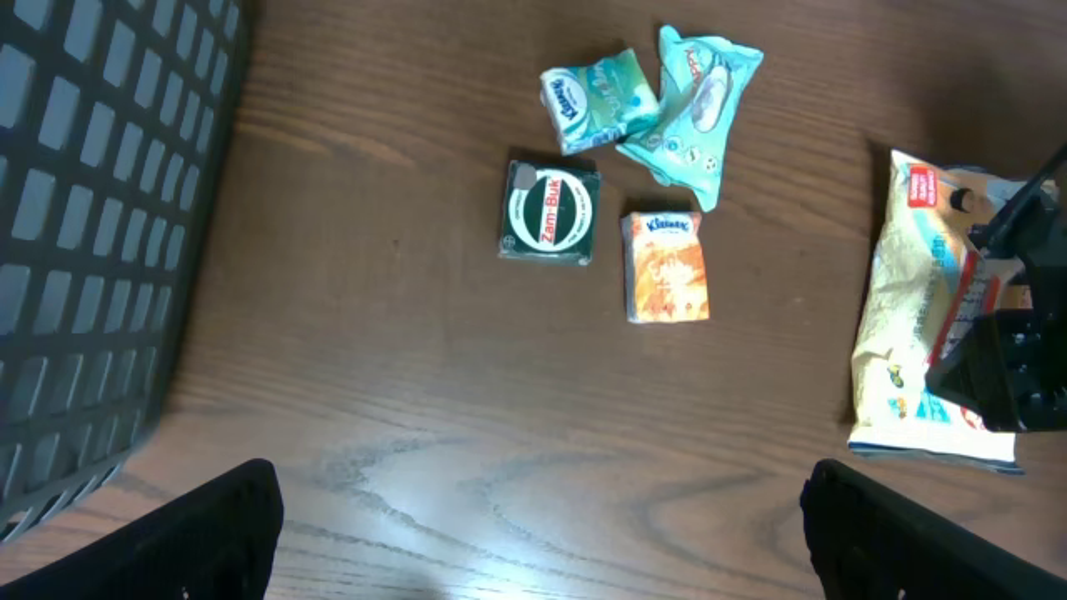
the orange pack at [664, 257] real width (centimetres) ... 5.1
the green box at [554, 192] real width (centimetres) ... 6.0
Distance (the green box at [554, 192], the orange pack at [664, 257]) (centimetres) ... 8.5
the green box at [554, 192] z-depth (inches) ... 14.2
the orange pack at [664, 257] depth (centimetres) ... 35.7
